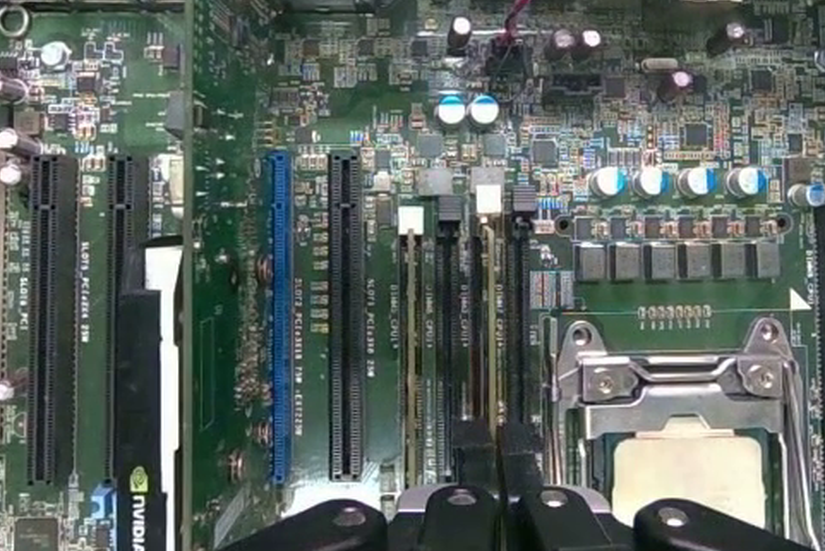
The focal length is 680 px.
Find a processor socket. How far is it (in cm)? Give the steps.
Location: (676, 429)
Opposite edges: (555, 429), (807, 431)
Span in the image = √((807 − 555)² + (431 − 429)²) = 252 px
True span ≈ 7.3 cm
Depth = focal length × true span ÷ span in the image = 680 × 7.3 ÷ 252 = 19.7 cm
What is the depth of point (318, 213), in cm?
19.7
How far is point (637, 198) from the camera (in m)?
0.201
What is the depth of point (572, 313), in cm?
19.9
